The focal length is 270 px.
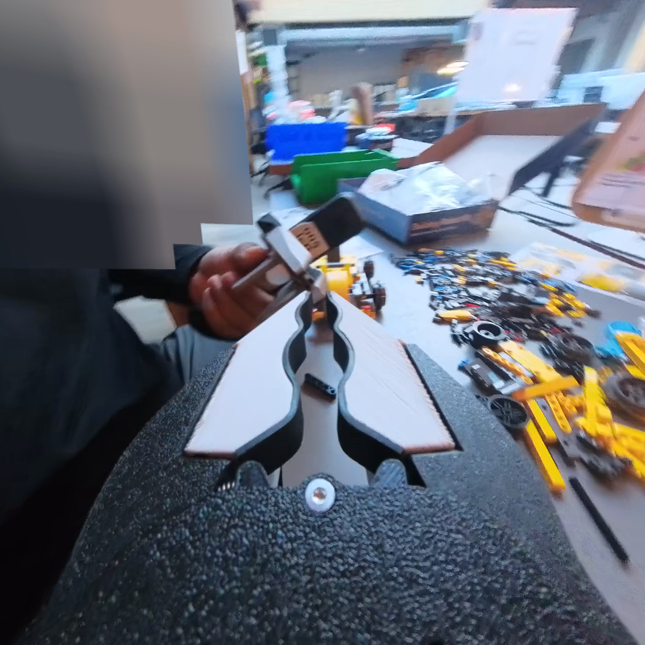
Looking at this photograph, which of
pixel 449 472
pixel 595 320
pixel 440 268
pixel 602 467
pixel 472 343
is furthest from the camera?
pixel 440 268

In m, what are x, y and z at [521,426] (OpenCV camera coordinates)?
(0.156, 0.081, 0.212)

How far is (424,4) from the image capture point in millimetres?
4788

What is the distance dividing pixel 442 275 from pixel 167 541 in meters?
0.457

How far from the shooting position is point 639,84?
10.175ft

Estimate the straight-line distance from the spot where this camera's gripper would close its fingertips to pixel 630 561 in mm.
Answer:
242

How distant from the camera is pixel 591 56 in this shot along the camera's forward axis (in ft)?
15.813

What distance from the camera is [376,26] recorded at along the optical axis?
16.236 ft

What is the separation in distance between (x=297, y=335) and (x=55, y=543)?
270 mm

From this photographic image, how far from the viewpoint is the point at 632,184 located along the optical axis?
41.6cm

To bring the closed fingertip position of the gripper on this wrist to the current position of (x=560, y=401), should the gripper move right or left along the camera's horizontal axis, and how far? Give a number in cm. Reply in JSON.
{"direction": "right", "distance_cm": 21.3}

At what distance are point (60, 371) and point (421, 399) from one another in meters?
0.292

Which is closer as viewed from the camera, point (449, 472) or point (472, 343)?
point (449, 472)

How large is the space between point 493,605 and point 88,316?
353 mm

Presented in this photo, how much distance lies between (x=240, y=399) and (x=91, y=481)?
0.817 ft

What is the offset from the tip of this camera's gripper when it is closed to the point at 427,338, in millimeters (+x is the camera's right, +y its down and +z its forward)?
(127, 33, 173)

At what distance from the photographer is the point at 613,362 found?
10.46 inches

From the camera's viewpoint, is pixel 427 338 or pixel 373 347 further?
pixel 427 338

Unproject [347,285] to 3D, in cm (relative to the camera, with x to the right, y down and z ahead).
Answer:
(3.1, -4.6, 33.5)

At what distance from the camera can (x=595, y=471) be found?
0.653 feet

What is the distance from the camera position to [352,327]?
10.8 centimetres

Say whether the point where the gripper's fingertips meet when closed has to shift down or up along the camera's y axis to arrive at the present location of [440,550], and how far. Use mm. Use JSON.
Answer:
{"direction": "down", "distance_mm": 52}

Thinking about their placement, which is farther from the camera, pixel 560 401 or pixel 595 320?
pixel 595 320

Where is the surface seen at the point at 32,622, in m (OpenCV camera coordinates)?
(-0.215, 0.223, 0.201)

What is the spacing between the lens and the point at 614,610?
0.147 meters

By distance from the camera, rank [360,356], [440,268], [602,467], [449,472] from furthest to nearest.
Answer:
[440,268] > [602,467] > [360,356] > [449,472]
